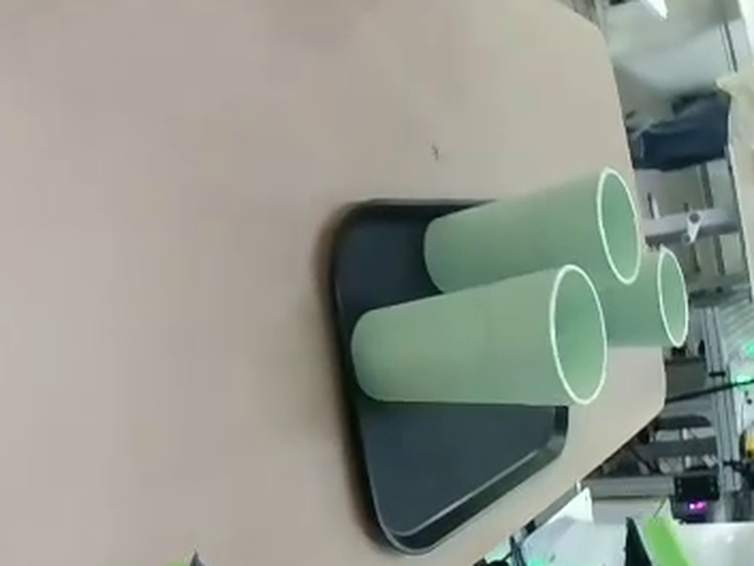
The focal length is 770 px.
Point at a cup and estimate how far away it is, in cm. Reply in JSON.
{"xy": [507, 342], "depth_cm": 45.0}
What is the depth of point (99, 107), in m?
0.378
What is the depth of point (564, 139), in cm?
93.7
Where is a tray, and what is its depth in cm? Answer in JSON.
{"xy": [441, 464], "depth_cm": 60.5}
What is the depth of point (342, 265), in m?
0.533
